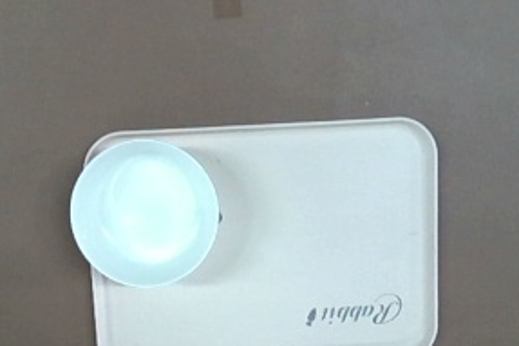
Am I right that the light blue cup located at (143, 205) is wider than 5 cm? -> yes
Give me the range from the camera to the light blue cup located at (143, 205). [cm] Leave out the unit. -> 59.6
